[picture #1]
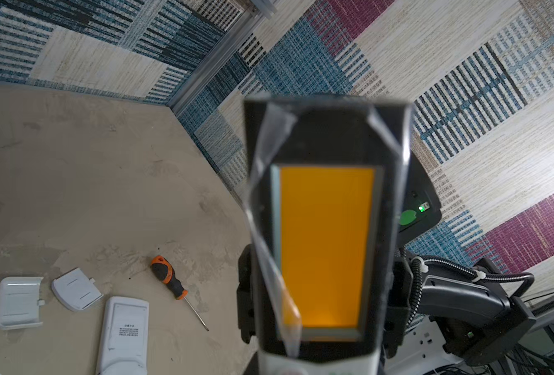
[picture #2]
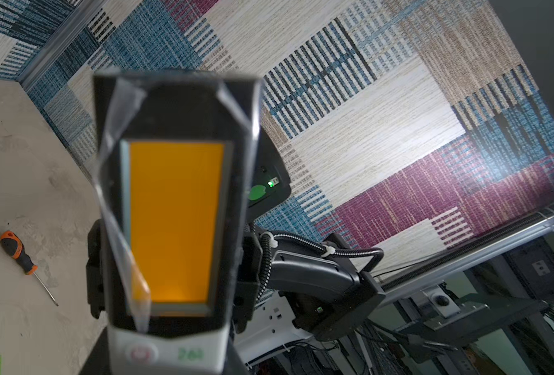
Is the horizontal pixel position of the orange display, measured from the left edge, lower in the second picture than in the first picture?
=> yes
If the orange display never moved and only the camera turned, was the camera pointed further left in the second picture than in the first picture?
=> no
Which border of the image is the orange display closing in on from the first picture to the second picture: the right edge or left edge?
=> left edge
